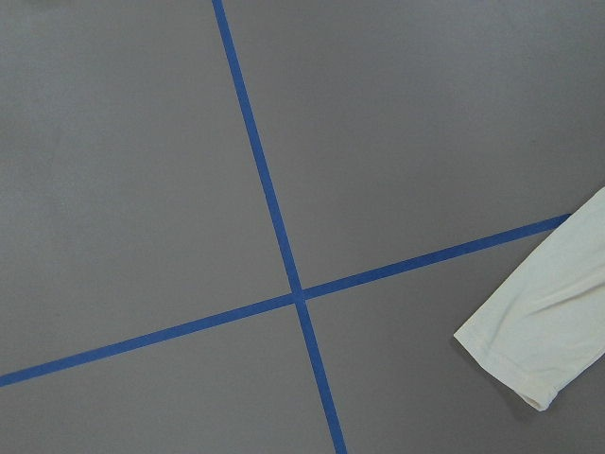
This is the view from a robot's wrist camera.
Query: Tell me the distance between the camera and the spot at pixel (563, 299).
Result: 15.6 in
Query: Figure out whether the spot at pixel (460, 426) or the spot at pixel (11, 126) is nearer the camera.
Result: the spot at pixel (460, 426)
Query: I need the actual distance from the spot at pixel (414, 183) to the spot at pixel (36, 358), not the on-screen one.
Result: 15.7 in
